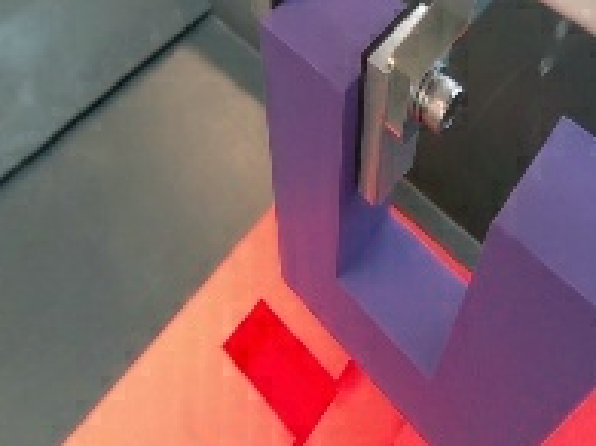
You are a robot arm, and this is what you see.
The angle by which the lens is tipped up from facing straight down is 35 degrees.
